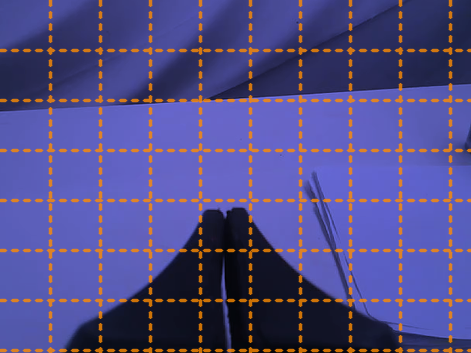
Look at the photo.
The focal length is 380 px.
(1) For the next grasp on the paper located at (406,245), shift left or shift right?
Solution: Right
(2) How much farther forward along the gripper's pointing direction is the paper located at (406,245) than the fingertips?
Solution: 21.5 cm
